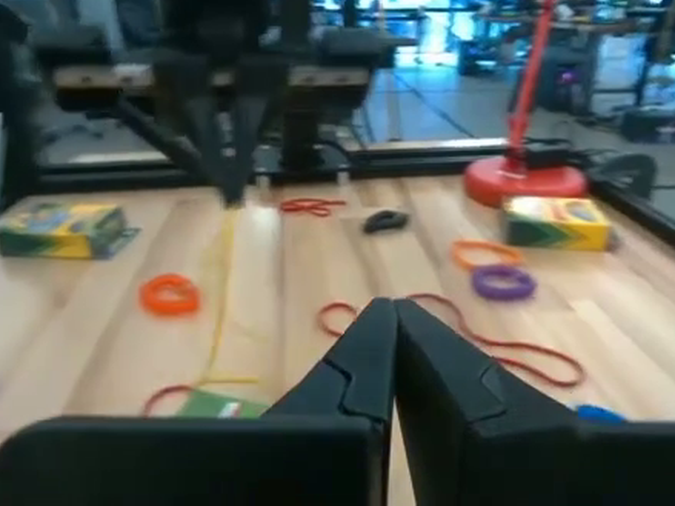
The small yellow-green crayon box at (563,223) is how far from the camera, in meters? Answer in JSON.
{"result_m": 0.490}
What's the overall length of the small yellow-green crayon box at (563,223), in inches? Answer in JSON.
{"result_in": 4.0}
